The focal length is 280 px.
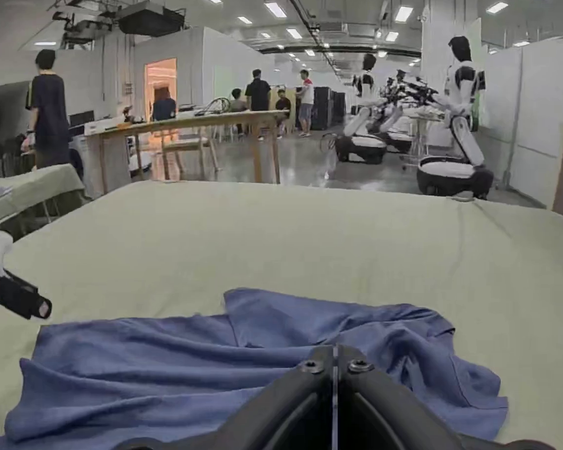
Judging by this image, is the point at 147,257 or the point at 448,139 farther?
the point at 448,139

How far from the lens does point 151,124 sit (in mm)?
1946

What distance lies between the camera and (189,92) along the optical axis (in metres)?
6.600

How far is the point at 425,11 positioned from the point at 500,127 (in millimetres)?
3670

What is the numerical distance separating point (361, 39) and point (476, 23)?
18.203 ft

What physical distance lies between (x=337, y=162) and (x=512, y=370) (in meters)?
3.816

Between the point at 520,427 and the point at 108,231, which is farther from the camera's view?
the point at 108,231

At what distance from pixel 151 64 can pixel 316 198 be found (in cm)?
807.8

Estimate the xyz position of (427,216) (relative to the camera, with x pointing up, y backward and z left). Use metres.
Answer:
(0.027, -0.769, -0.441)

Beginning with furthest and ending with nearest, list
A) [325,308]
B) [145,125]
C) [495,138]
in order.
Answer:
[495,138] → [145,125] → [325,308]

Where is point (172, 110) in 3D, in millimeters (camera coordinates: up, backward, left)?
(1102, -2502, 1097)

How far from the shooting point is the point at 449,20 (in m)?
3.888

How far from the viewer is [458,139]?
6.760ft

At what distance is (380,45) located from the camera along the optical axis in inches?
262.13

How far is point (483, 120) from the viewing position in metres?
2.668

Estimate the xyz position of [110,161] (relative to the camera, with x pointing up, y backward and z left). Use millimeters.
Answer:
(628, -2492, 1746)

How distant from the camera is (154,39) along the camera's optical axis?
6216mm

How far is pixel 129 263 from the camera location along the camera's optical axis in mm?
600

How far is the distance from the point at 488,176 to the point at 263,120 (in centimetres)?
194.2

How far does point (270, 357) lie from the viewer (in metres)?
0.338

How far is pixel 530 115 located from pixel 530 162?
0.519 meters

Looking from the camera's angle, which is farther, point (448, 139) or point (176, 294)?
point (448, 139)

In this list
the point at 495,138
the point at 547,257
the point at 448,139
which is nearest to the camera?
the point at 547,257
